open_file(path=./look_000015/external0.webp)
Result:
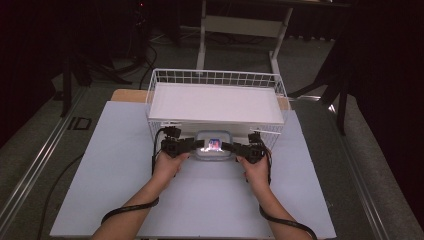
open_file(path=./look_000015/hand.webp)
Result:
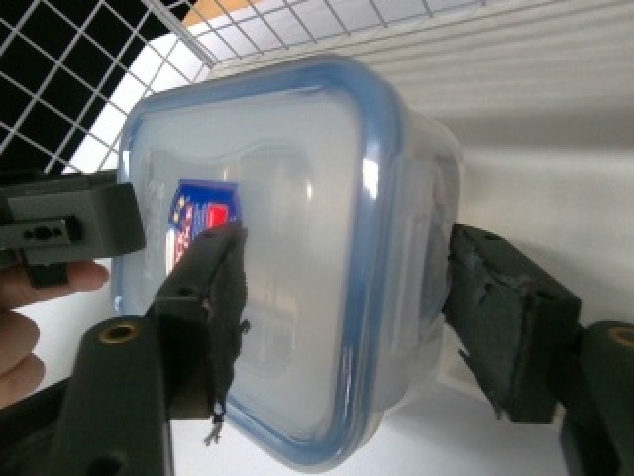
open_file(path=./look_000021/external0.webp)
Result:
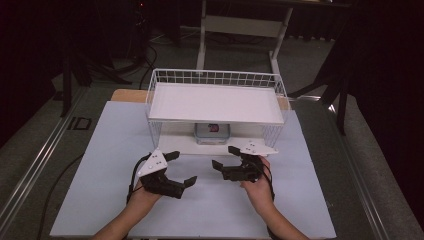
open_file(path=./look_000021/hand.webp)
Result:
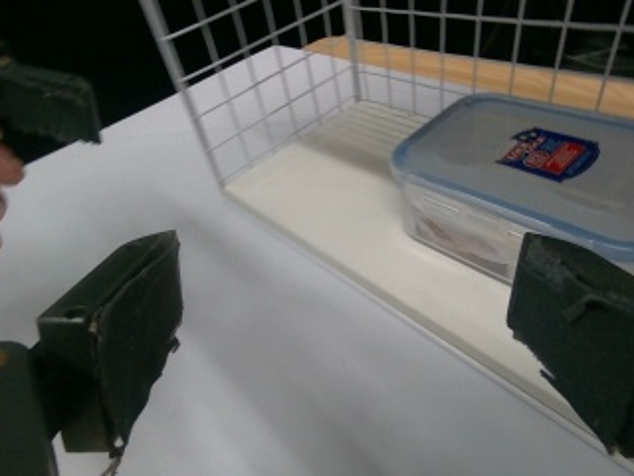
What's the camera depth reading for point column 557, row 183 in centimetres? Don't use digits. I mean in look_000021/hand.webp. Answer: Nineteen centimetres
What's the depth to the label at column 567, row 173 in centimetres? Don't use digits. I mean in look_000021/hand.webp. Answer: Nineteen centimetres
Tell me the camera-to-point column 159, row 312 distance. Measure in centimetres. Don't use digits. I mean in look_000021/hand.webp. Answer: Eight centimetres
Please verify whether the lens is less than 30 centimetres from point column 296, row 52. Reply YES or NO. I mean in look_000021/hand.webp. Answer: NO
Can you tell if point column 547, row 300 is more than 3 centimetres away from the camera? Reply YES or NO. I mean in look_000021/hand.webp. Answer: YES
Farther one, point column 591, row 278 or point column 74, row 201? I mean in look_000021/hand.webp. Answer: Point column 74, row 201
